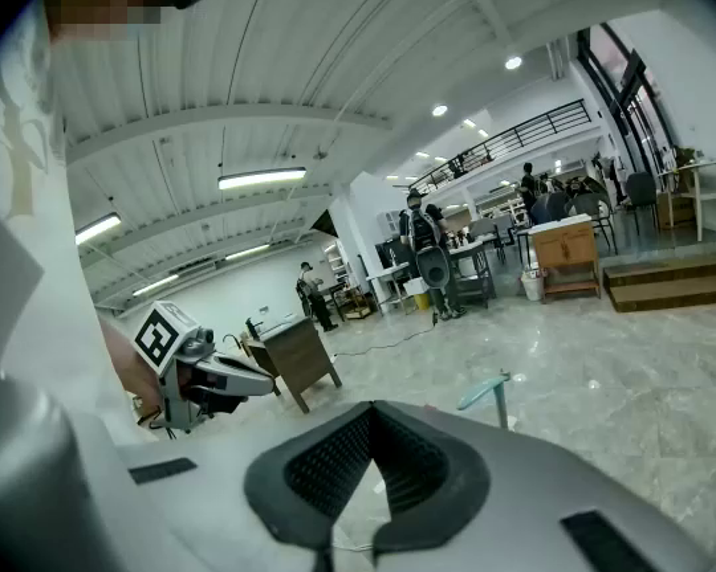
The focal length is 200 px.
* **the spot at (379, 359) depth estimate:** 1.99m
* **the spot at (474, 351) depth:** 1.42m
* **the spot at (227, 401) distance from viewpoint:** 0.23m
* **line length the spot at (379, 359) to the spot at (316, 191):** 3.29m
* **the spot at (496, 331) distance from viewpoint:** 1.53m
